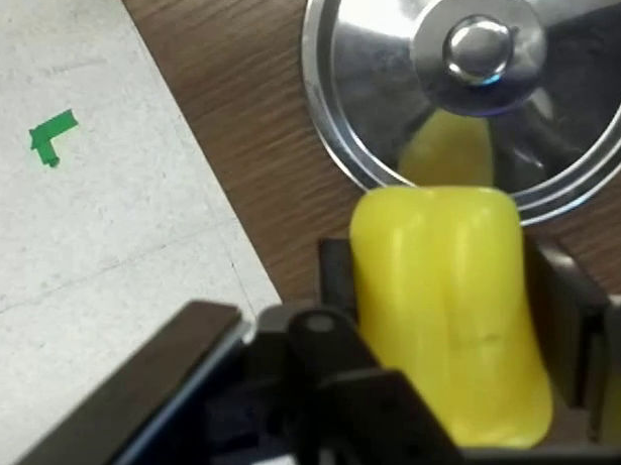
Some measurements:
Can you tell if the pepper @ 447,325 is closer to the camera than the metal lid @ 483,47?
yes
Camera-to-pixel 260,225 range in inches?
9 inches
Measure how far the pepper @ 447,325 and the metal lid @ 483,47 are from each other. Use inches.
3 inches
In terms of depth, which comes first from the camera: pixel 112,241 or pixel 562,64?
pixel 562,64
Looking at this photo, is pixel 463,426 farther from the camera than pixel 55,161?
no
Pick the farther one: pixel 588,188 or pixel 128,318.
pixel 128,318
